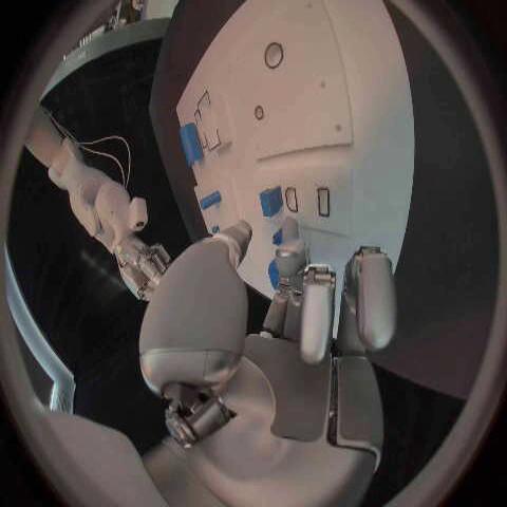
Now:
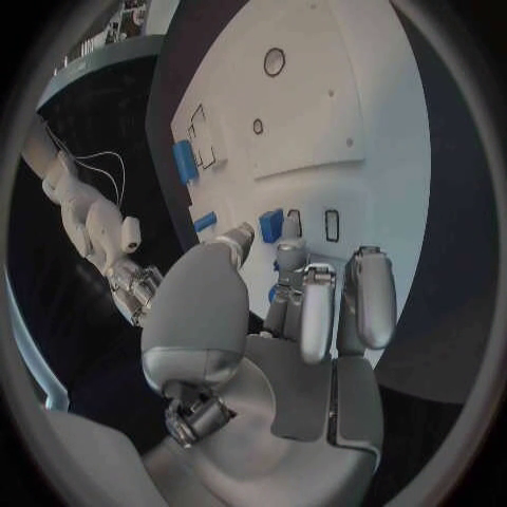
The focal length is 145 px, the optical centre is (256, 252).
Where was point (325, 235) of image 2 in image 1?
[318, 210]
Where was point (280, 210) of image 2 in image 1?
[278, 188]
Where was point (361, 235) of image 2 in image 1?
[350, 212]
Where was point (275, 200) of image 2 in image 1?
[274, 179]
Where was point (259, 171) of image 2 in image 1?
[260, 153]
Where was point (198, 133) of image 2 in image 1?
[203, 117]
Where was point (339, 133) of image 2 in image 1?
[330, 120]
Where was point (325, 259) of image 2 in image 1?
[319, 236]
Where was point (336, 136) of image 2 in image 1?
[327, 123]
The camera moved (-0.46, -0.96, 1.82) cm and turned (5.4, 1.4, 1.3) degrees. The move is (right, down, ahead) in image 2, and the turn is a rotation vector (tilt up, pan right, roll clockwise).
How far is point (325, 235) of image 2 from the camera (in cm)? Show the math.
Match in image 1: (318, 210)
Lens distortion: too large to triangulate
Estimated depth ≈ 12.3 cm
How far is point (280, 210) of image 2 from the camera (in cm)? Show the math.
Match in image 1: (278, 188)
Lens distortion: too large to triangulate
Estimated depth ≈ 14.4 cm
